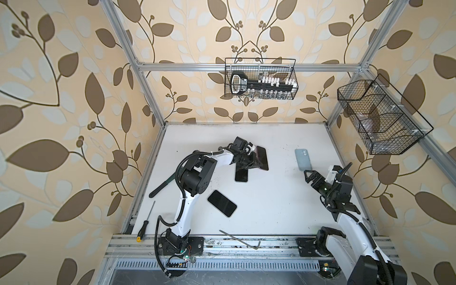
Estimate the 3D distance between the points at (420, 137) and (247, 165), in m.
0.668
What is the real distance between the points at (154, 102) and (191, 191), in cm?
76.9
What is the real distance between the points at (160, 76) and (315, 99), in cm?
94.4
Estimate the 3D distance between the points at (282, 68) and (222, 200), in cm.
74.5
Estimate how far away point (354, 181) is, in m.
1.000
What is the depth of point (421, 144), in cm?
61.3
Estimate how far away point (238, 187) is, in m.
0.937
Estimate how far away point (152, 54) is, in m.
0.900
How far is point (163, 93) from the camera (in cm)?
108.2
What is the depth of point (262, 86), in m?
0.847
